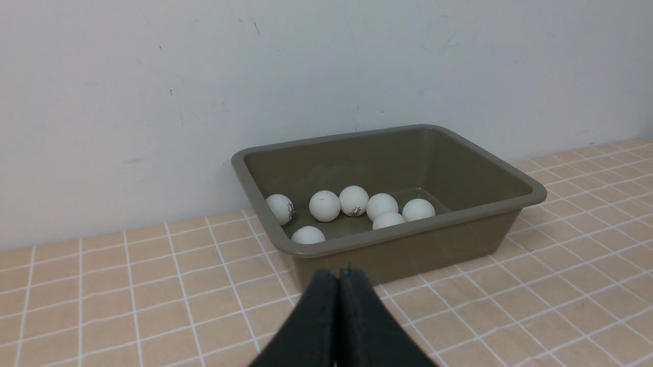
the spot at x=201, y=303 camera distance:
46.0cm
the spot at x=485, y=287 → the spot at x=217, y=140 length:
35.1cm
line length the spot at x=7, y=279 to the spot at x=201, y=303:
21.1cm
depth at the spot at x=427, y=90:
64.5cm
